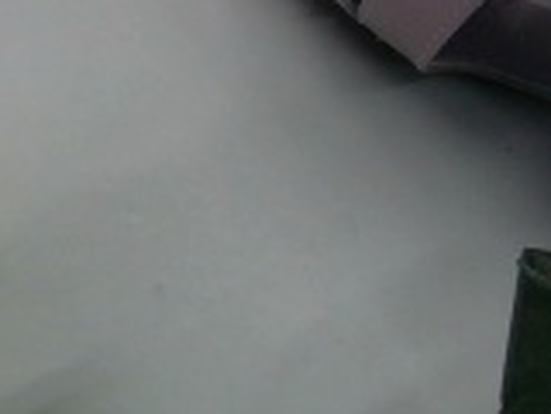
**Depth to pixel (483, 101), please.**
160 millimetres

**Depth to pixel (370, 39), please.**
167 millimetres

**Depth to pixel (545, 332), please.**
88 millimetres

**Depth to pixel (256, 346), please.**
122 millimetres

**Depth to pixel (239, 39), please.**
162 millimetres

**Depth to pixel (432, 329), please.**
128 millimetres

